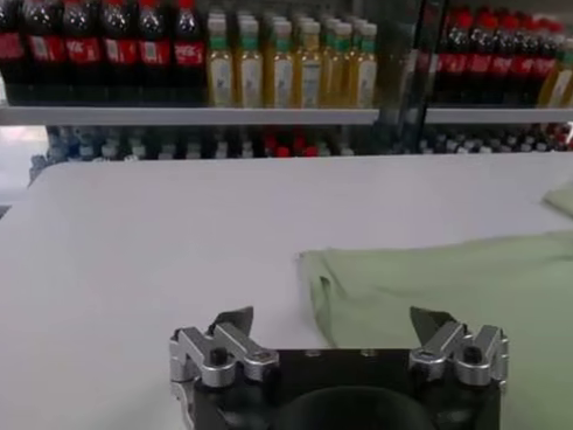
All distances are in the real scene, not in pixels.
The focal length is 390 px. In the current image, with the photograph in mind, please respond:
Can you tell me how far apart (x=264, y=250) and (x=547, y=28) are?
3.821 ft

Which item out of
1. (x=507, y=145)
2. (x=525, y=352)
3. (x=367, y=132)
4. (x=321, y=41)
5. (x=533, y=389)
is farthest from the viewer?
(x=507, y=145)

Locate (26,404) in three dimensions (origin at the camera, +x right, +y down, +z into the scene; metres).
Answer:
(-0.143, 0.105, 0.218)

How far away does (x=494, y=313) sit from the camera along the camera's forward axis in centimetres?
29.0

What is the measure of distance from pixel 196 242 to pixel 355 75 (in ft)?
2.520

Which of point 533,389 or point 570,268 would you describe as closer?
point 533,389

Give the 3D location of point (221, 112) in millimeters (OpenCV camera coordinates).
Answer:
(-153, -241, 926)

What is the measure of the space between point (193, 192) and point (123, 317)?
0.184m

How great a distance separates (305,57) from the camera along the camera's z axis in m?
0.927

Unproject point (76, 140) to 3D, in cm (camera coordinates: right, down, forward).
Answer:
(-57.7, -20.4, 109.4)

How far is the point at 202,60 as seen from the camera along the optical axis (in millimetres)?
894

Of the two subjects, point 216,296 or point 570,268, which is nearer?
point 216,296

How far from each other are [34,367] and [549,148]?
1.510 meters

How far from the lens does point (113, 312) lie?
0.913 feet

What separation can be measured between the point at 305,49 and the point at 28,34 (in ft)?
1.895

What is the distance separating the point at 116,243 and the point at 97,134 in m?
0.861

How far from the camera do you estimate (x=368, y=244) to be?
0.363 meters

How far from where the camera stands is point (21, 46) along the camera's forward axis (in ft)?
2.677

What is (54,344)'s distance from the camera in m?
0.253

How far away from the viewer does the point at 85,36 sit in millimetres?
824

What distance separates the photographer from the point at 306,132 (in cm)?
117.7

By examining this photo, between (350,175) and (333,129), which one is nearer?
(350,175)

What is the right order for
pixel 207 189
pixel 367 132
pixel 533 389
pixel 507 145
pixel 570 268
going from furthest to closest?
pixel 507 145 → pixel 367 132 → pixel 207 189 → pixel 570 268 → pixel 533 389
